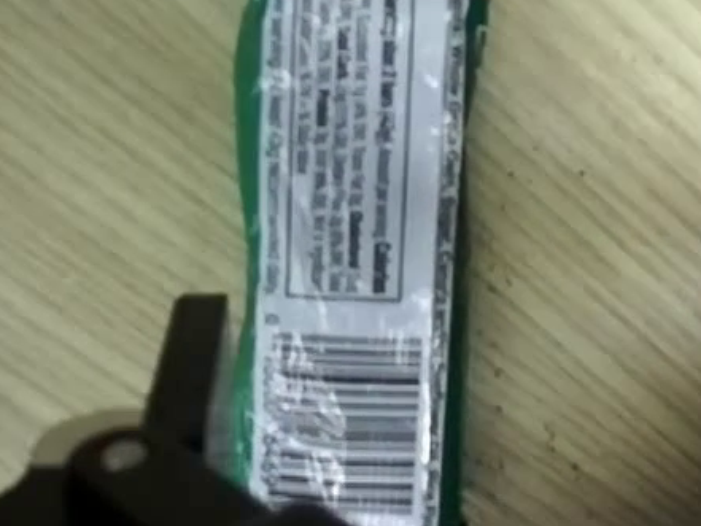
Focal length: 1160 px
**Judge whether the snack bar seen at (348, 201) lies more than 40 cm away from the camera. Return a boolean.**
False

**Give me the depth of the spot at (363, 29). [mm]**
I'd say 184 mm.

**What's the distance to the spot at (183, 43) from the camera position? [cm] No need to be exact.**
The spot at (183, 43) sits about 21 cm away.

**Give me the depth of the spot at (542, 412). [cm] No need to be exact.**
About 23 cm.

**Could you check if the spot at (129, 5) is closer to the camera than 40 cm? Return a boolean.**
True

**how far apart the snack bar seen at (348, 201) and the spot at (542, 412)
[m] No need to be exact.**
Close to 0.06 m.

